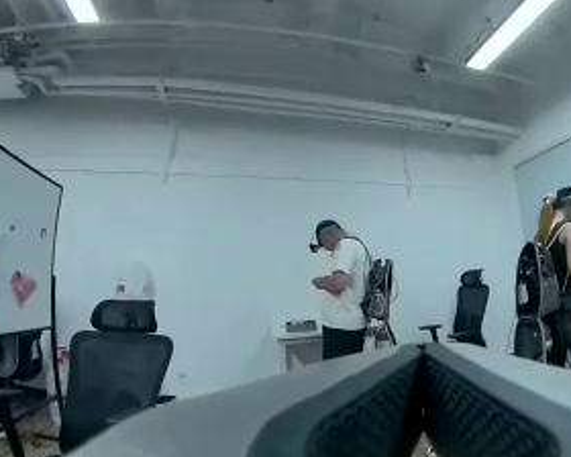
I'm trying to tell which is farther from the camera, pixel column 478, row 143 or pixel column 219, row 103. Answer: pixel column 478, row 143
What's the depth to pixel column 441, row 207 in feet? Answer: approximately 9.5 feet
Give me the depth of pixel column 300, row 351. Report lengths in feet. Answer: approximately 9.0 feet
